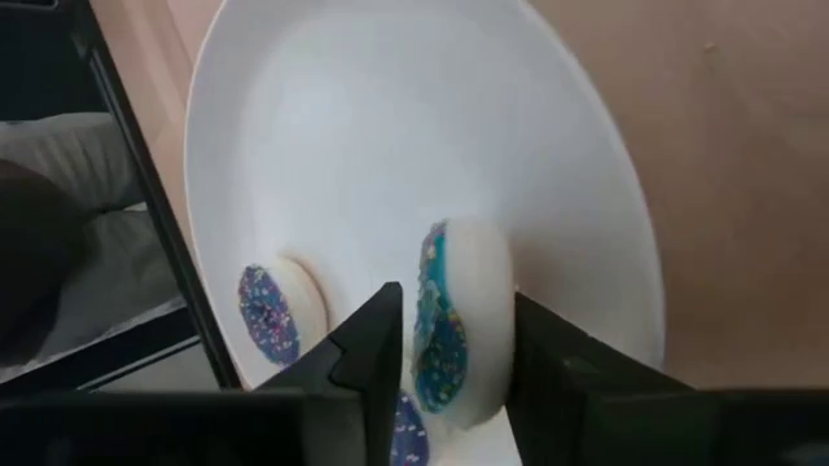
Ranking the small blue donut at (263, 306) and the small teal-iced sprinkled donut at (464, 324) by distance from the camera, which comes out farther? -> The small blue donut is the more distant one.
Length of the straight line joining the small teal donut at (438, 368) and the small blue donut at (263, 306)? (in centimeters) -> approx 10.7 cm
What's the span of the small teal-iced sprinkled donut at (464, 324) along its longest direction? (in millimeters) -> It measures roughly 45 mm.
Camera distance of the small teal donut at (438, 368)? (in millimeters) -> Maybe 90 mm.
